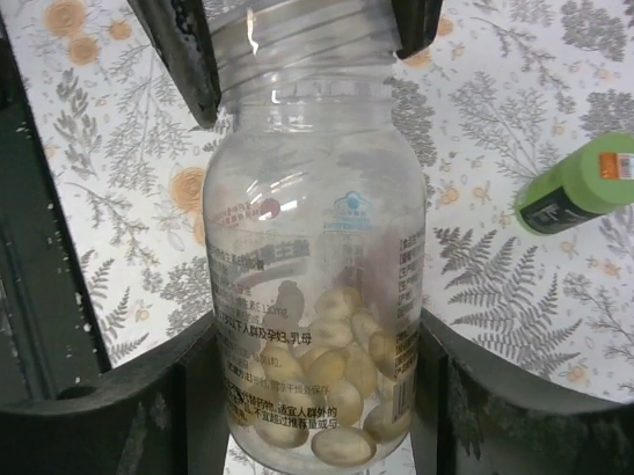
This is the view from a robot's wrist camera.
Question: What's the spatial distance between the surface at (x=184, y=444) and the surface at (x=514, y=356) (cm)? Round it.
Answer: It comes to 35cm.

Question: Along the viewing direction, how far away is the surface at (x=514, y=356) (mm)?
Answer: Roughly 374mm from the viewpoint.

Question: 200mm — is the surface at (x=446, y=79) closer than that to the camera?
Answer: no

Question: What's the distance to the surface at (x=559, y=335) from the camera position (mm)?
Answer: Its depth is about 376mm.

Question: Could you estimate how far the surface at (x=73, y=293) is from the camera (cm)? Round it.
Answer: Its depth is about 39cm.

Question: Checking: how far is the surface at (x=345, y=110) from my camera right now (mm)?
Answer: Roughly 87mm from the viewpoint.

